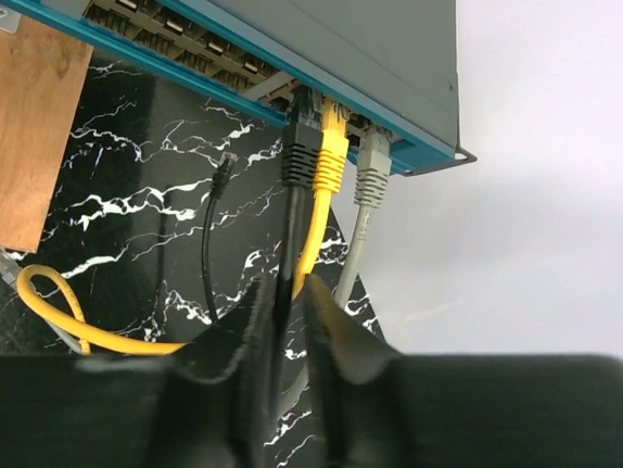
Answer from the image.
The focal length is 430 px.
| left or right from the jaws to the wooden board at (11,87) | left |
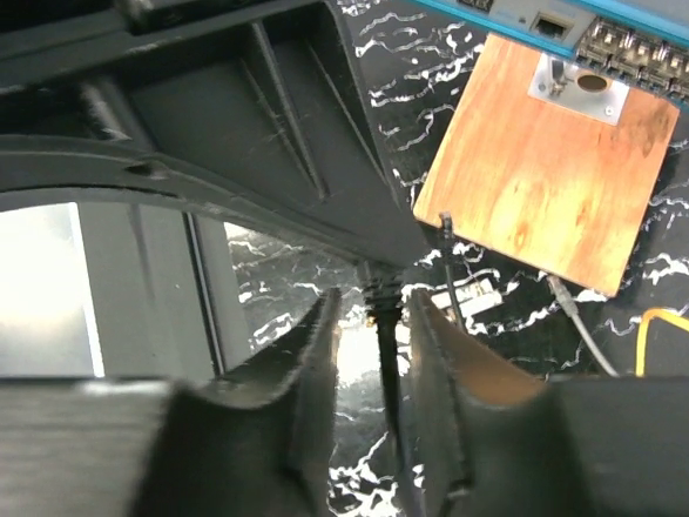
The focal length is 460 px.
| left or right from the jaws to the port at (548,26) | right |
